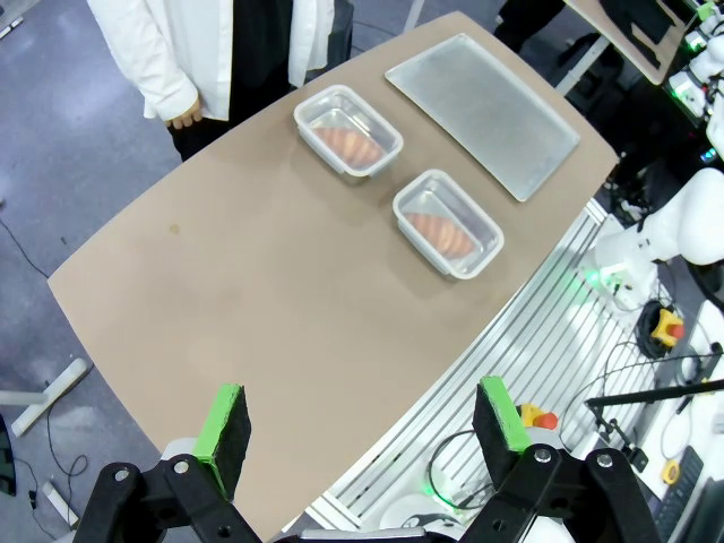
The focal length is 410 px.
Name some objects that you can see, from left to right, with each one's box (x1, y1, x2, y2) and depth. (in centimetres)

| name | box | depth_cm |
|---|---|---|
| clear plastic container | [294, 85, 404, 180] | 77.5 |
| orange croissant | [314, 128, 383, 169] | 76.3 |
| translucent rectangular tray | [386, 34, 579, 201] | 85.0 |
| clear plastic container | [393, 170, 505, 279] | 74.6 |
| orange croissant | [405, 213, 475, 259] | 73.2 |
| red emergency stop button | [533, 413, 558, 430] | 72.0 |
| black keyboard | [654, 447, 704, 543] | 77.0 |
| red emergency stop button | [666, 325, 686, 339] | 86.7 |

